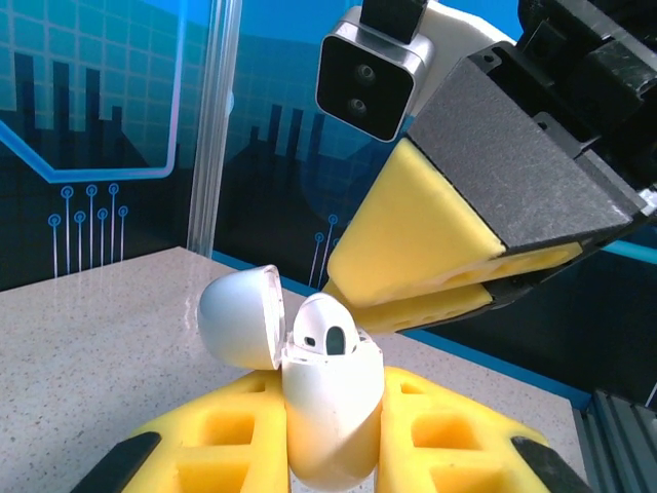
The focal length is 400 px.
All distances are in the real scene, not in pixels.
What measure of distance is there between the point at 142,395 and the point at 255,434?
387 mm

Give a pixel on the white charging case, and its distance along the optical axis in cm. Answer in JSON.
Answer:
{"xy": [332, 406], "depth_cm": 7.2}

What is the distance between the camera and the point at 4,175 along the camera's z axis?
0.486 m

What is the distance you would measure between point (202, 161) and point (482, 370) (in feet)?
1.985

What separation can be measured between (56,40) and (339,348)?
1.999 ft

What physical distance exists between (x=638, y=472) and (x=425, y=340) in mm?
293

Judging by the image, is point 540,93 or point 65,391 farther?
point 65,391

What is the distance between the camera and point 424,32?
0.499ft

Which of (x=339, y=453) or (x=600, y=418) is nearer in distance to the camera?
(x=339, y=453)

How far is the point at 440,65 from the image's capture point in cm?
15.5

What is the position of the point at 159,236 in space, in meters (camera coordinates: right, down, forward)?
(-0.314, -0.017, 0.741)

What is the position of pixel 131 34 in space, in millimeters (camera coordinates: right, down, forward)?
(-289, -311, 581)

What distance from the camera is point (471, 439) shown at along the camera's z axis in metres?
0.067

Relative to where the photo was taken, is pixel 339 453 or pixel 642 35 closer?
pixel 339 453

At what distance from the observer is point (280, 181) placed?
0.735 metres

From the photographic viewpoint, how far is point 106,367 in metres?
0.419

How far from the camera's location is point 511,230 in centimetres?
8.6

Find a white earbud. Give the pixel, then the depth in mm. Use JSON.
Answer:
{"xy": [326, 334], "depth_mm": 77}

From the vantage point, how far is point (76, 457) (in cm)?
31.4
